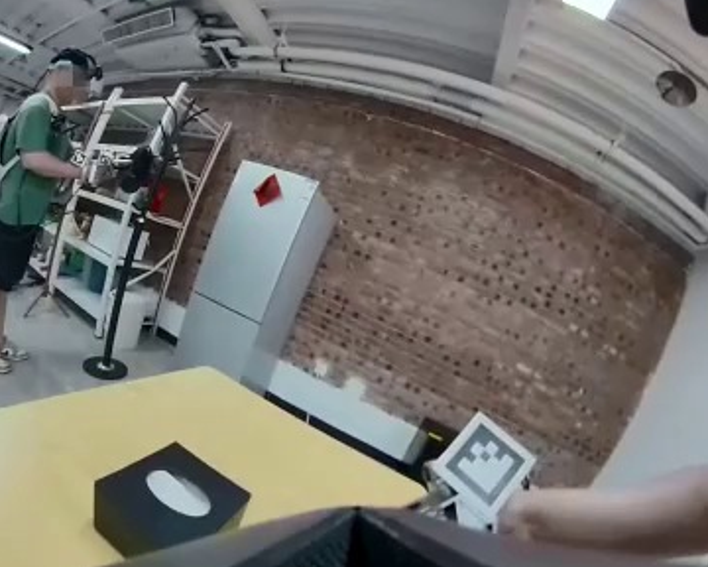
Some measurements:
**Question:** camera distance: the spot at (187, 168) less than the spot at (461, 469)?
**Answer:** No

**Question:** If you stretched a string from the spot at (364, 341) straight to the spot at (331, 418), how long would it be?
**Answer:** 0.63 meters

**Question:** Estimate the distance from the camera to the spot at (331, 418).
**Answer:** 2.00 meters

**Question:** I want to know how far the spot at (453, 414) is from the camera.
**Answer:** 1.83 meters

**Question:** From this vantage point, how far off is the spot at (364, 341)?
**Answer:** 2.03 meters

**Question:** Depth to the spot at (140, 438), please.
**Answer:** 0.33 meters

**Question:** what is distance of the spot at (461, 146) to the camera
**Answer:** 2.06 meters

